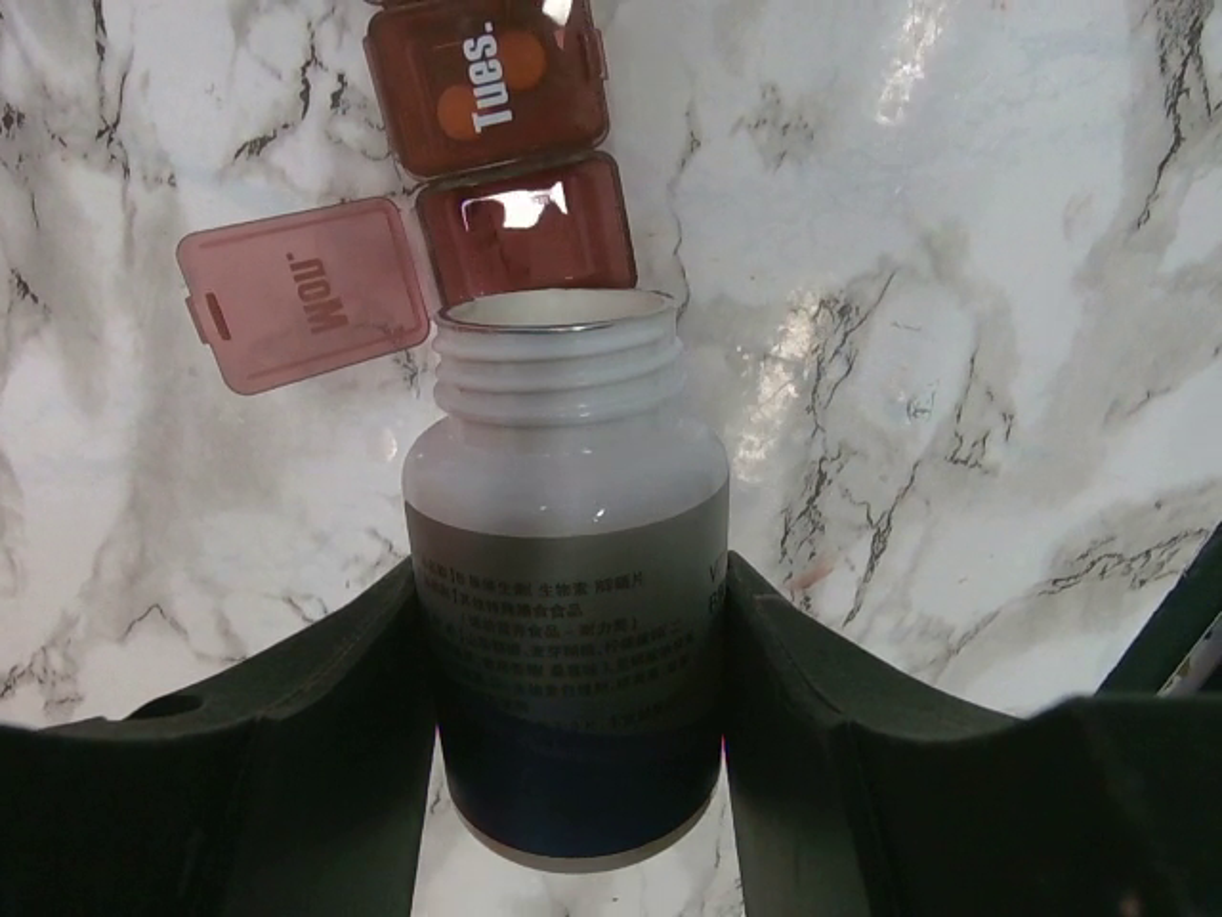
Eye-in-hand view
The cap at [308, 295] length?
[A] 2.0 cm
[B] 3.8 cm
B
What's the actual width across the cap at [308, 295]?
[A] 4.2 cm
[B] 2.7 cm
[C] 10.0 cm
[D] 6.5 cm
B
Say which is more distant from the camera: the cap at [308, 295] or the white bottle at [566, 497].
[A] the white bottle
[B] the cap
B
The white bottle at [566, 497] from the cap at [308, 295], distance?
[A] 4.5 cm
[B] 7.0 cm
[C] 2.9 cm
B
